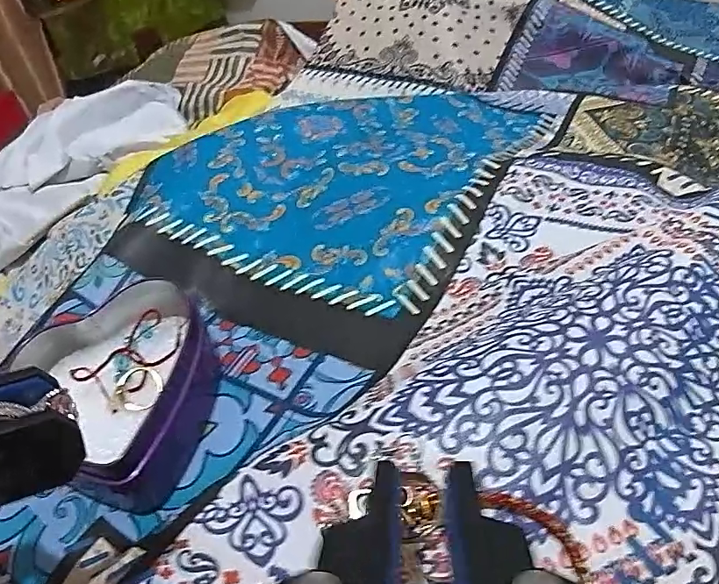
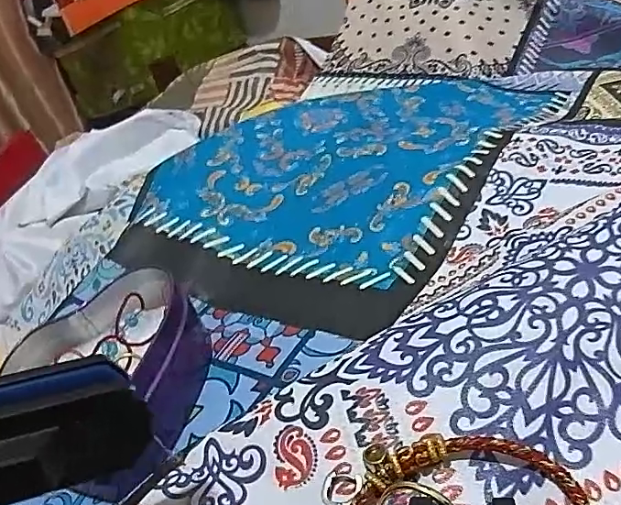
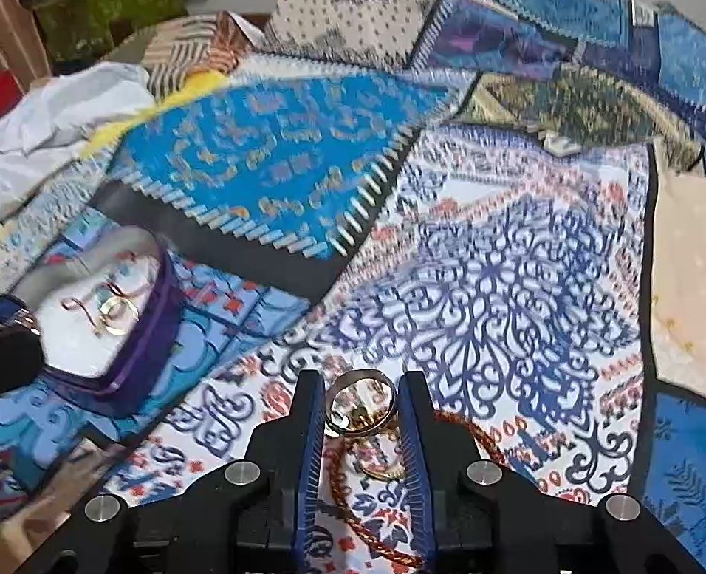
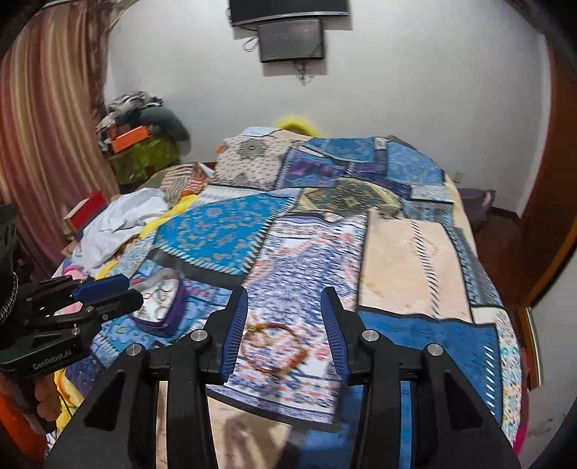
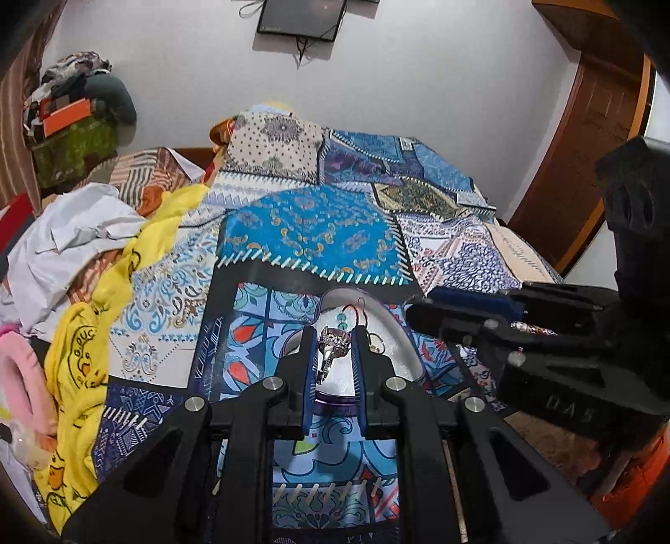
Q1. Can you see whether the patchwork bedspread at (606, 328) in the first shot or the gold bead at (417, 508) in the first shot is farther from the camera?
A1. the patchwork bedspread

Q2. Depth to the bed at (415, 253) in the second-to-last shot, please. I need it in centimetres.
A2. 30.2 centimeters

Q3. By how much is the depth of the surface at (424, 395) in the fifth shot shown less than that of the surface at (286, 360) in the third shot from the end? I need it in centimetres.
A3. 10.0 centimeters

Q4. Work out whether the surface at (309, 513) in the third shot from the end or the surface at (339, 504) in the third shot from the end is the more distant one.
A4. the surface at (339, 504) in the third shot from the end

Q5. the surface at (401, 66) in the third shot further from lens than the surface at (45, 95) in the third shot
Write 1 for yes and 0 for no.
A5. 0

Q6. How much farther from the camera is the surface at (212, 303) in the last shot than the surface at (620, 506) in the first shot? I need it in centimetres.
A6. 8.1 centimeters

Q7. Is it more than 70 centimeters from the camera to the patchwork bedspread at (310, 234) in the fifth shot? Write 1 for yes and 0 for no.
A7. 0

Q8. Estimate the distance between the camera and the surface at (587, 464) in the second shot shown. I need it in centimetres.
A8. 11.2 centimeters

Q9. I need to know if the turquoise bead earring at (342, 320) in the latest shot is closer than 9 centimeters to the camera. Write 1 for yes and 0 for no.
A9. 0

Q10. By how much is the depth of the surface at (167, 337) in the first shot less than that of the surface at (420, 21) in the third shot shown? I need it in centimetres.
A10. 30.6 centimeters

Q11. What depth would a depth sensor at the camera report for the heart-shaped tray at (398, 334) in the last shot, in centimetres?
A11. 19.5 centimeters

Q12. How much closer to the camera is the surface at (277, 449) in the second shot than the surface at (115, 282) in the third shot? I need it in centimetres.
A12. 7.2 centimeters

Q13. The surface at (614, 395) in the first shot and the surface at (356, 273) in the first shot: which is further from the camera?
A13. the surface at (356, 273) in the first shot

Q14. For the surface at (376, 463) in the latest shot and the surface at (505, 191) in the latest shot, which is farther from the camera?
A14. the surface at (505, 191) in the latest shot

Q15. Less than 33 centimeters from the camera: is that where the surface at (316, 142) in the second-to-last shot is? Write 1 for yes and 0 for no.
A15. 0

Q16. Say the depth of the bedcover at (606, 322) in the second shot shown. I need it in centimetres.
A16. 13.8 centimeters

